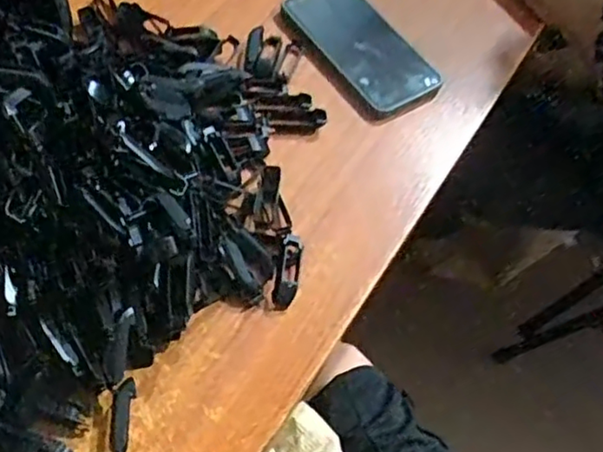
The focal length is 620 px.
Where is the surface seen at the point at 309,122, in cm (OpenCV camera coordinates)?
(0.5, -8.8, 55.0)

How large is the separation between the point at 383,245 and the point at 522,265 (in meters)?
0.573

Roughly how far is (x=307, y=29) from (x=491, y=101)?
0.608ft

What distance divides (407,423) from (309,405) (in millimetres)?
88

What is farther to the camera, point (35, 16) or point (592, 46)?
point (592, 46)

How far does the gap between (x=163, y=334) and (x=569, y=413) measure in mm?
899

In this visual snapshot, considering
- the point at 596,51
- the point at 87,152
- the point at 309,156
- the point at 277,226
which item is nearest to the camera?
the point at 87,152

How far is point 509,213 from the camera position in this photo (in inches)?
37.88

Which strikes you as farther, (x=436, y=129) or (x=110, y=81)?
(x=436, y=129)

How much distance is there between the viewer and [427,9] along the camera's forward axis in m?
0.627

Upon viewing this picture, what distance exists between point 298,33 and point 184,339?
32.8cm

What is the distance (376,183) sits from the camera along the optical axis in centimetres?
52.9

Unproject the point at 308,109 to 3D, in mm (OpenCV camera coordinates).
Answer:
(4, -101, 557)

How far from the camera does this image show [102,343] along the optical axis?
0.403m

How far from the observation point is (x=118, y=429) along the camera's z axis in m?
0.395

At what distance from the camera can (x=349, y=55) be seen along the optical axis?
0.595 metres

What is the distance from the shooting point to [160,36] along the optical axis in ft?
1.906

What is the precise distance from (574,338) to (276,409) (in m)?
0.726

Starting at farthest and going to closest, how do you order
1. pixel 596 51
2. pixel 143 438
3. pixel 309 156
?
pixel 596 51, pixel 309 156, pixel 143 438

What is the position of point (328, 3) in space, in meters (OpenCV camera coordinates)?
(0.023, -0.218, 0.634)

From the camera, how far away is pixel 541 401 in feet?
3.629

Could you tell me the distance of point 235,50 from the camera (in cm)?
58.3

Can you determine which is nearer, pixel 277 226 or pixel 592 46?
pixel 277 226
